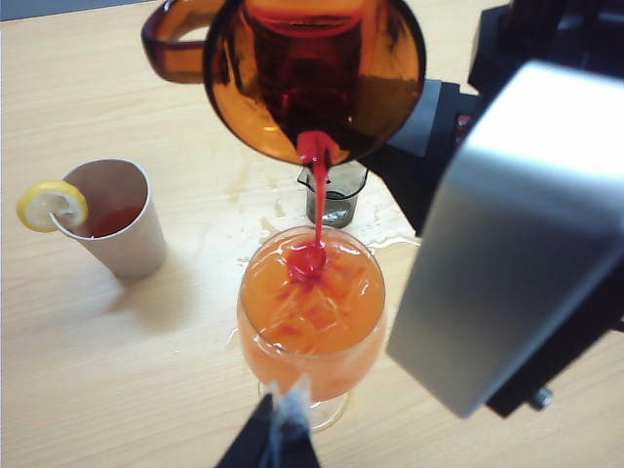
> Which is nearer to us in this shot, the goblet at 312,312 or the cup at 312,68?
the cup
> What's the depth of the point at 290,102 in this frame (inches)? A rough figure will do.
5 in
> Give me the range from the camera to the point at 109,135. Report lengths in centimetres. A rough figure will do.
49 cm
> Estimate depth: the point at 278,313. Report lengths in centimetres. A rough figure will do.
19 cm
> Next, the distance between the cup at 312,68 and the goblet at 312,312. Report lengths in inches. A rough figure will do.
4 in
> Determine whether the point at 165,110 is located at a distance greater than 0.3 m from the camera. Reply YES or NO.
YES
